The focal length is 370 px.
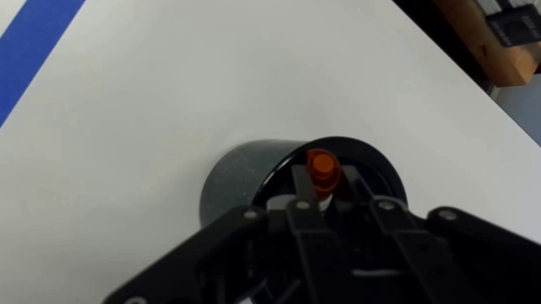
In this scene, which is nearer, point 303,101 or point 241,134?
point 241,134

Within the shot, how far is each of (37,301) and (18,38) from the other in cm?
15.2

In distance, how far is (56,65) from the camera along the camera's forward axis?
0.21 metres

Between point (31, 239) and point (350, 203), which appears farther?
point (31, 239)

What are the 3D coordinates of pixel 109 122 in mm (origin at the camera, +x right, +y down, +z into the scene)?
(-99, -18, 221)

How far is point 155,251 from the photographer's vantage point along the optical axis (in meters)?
0.24

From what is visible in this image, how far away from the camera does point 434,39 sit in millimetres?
343

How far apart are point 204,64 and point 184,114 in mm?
37

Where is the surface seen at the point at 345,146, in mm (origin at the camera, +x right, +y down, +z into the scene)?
(39, -3, 191)

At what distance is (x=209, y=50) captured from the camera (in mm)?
245

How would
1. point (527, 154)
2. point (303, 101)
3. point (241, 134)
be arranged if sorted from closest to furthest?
point (241, 134) < point (303, 101) < point (527, 154)

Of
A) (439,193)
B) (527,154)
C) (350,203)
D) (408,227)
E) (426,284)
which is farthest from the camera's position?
(527,154)

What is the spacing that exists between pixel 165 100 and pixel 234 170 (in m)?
0.07

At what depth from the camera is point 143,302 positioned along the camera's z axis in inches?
3.25

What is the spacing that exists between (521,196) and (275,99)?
0.31 metres

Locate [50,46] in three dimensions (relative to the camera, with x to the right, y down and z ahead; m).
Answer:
(-0.126, -0.061, 0.204)

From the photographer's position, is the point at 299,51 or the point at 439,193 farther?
the point at 439,193

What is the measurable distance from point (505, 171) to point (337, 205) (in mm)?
314

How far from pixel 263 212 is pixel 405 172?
243 mm

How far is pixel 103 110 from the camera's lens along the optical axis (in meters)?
0.22

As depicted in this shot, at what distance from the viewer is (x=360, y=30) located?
0.30 m

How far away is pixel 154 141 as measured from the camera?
0.768ft

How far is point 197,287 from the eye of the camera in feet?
0.29
